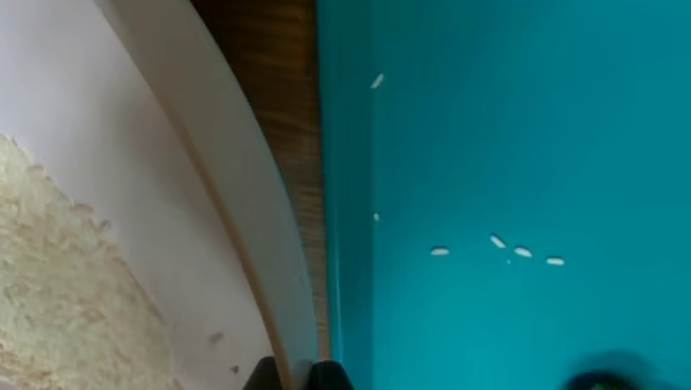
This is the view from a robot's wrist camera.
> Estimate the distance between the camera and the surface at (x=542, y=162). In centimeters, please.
20.2
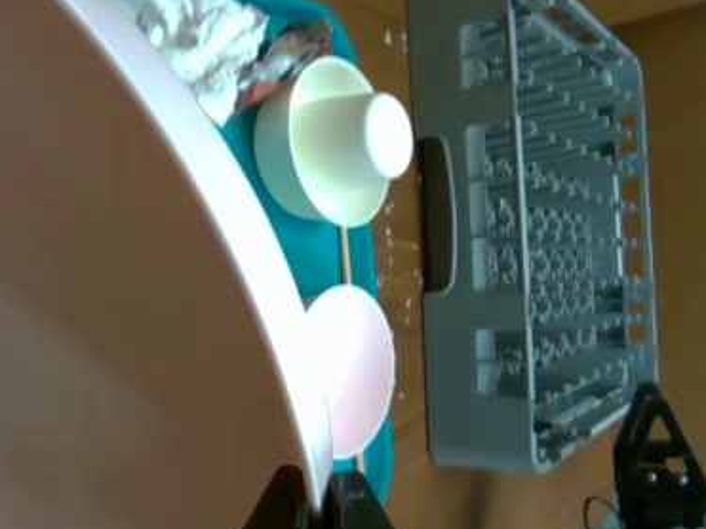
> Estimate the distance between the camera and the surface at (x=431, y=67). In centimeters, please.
60.5
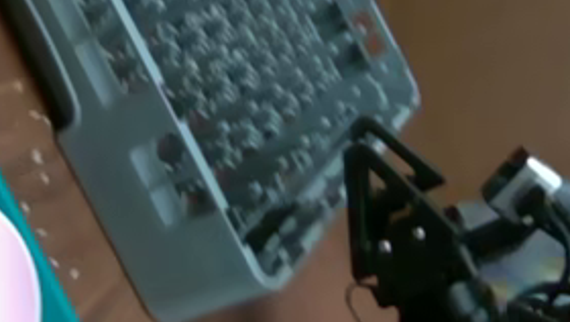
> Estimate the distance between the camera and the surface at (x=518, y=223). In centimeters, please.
45.0
